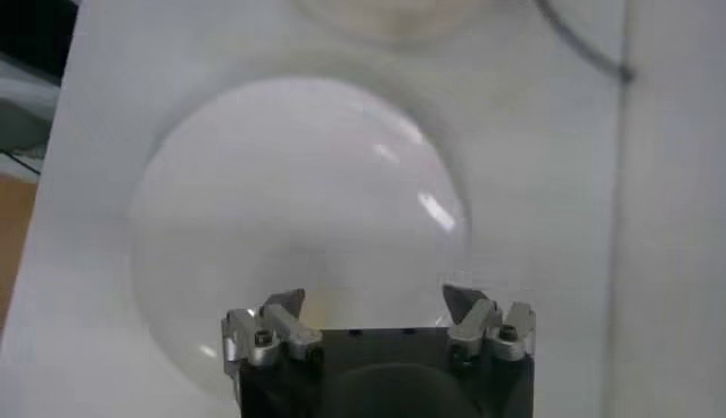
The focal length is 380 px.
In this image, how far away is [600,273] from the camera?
41.5 cm

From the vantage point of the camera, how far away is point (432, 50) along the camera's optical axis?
418 millimetres

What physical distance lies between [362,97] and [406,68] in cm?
7.5

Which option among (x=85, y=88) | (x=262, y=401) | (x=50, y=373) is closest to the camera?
(x=262, y=401)

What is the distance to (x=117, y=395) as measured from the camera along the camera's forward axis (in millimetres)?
341

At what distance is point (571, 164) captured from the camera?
0.425m

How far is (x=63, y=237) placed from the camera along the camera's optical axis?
351 mm

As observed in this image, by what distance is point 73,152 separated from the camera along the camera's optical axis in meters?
0.361

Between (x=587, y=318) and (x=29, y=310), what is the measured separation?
559 mm

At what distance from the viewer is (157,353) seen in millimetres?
350

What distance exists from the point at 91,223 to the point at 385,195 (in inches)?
11.22

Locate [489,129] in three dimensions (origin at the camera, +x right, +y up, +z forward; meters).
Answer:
(0.141, 0.088, 0.416)

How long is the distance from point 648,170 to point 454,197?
0.228 metres

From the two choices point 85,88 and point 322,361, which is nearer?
point 322,361

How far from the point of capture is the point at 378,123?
381 mm

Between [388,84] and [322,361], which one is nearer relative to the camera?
[322,361]

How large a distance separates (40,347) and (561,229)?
1.744 ft

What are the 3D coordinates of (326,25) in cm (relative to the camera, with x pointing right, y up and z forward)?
(-4.0, 19.7, 40.6)

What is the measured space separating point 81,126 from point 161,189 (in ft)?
0.358

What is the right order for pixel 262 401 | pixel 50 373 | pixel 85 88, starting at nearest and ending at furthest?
pixel 262 401 → pixel 50 373 → pixel 85 88

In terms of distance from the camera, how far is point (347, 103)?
0.376 metres

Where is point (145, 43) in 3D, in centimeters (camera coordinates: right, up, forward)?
(-22.1, 16.7, 38.0)

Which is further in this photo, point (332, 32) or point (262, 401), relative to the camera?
point (332, 32)
